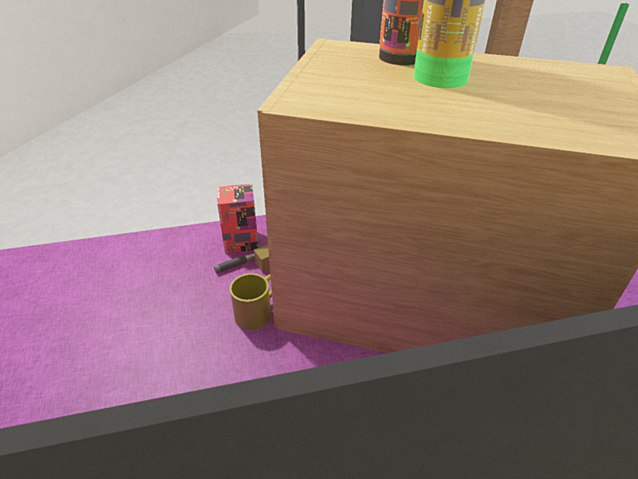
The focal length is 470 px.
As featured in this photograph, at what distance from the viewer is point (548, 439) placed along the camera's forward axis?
19.75 inches

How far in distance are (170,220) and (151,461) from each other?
2.228 meters

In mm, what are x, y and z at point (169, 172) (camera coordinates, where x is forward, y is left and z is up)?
(2819, 895, 399)

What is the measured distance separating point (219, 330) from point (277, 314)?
11.3cm

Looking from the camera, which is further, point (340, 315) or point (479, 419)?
point (340, 315)

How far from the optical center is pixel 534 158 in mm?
525

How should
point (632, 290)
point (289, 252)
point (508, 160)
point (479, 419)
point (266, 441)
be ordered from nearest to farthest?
point (266, 441) < point (479, 419) < point (508, 160) < point (289, 252) < point (632, 290)

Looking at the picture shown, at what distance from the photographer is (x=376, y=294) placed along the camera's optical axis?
0.722 metres

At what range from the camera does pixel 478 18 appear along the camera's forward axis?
23.33 inches

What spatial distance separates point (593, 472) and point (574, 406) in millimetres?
226

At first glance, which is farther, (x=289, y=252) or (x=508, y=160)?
(x=289, y=252)

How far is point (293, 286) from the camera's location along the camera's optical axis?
758mm

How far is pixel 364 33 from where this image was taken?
259.7 centimetres

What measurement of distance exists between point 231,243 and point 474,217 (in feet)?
1.780

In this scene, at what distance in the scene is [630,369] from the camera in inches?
17.26

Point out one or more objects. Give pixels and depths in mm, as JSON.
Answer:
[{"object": "marker", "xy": [233, 263], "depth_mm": 950}, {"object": "box", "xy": [238, 218], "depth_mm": 942}, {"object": "mug", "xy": [251, 309], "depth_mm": 803}]

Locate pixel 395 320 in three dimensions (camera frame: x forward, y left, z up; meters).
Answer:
(0.747, -0.122, -0.128)

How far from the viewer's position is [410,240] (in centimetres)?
64.1
